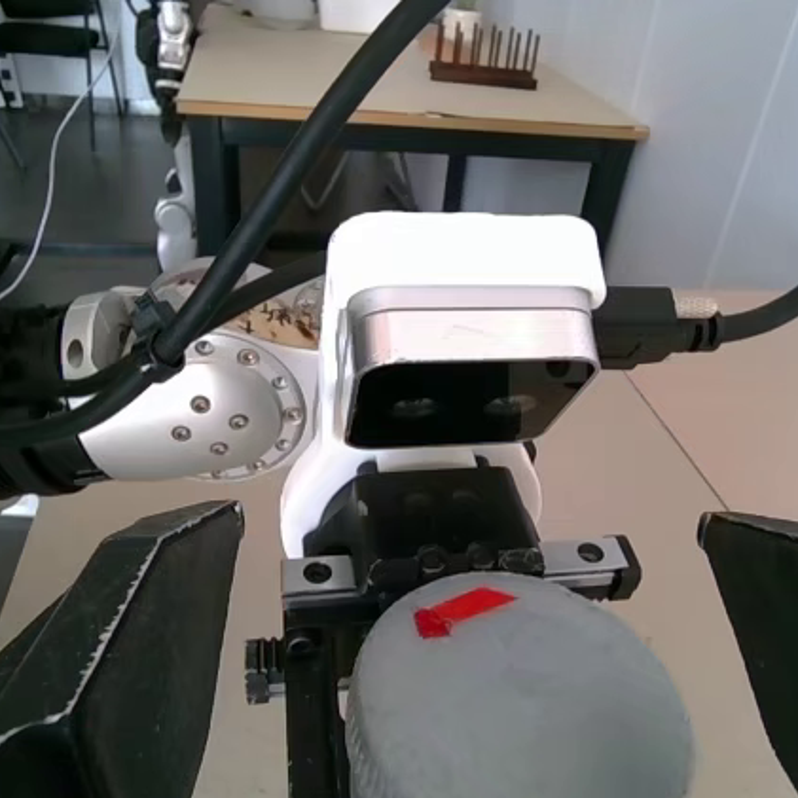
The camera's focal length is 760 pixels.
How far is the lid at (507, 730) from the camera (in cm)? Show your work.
Physical size ≈ 4.4 cm
Endpoints: (347, 730), (692, 730)
Size in pixels = 692 - 347 = 345 px
Distance from the camera = focal length * physical size / size in pixels = 760 * 4.4 / 345 = 9.7 cm
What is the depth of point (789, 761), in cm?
8.3
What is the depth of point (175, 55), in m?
1.424
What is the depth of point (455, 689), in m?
0.097
